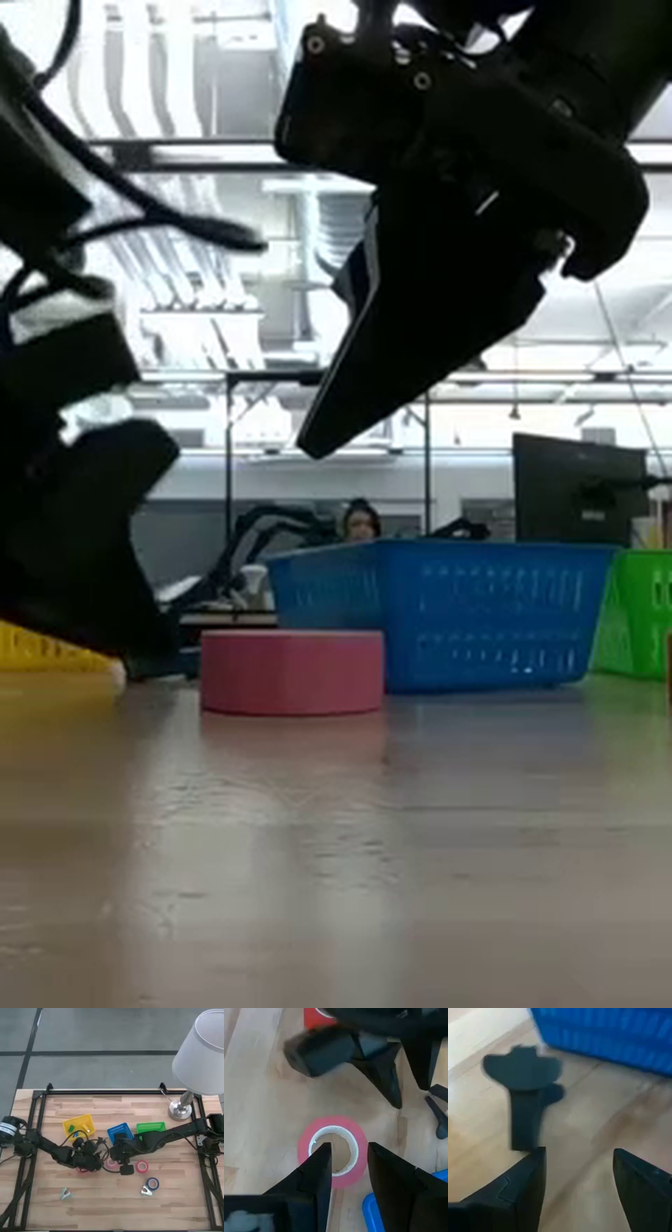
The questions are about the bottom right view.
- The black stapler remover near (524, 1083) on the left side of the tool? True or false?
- True
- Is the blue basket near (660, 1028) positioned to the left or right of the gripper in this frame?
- Right
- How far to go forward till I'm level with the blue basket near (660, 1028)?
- 0.03 metres
